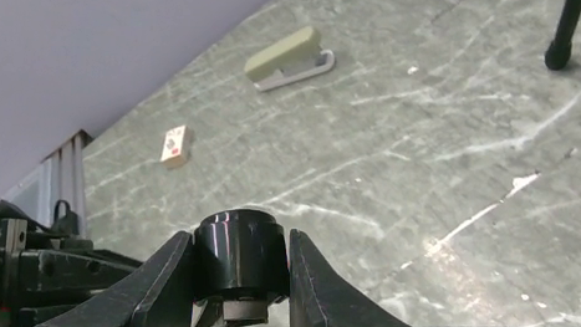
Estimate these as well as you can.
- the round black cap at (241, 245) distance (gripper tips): 1.2 cm
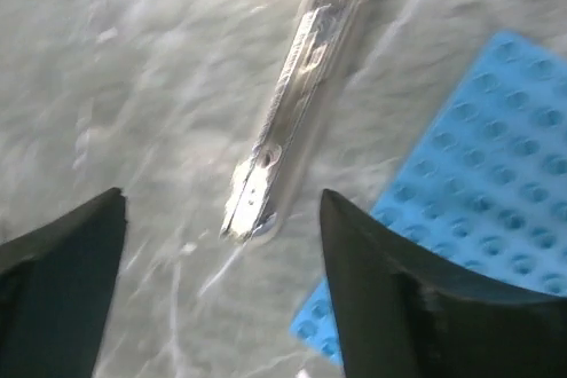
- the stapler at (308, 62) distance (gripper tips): 9.9 cm
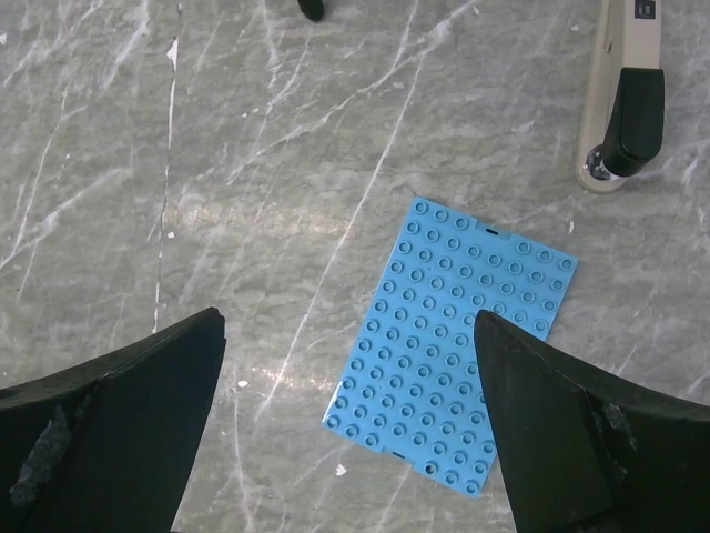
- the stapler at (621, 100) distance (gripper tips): 24.5 cm
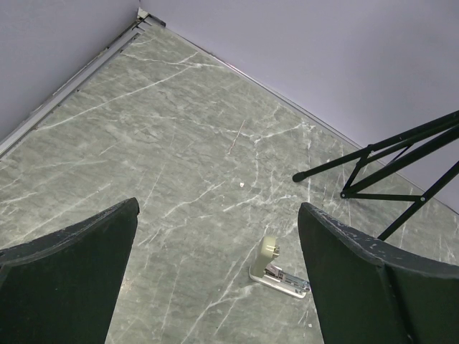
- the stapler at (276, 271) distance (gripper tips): 31.7 cm
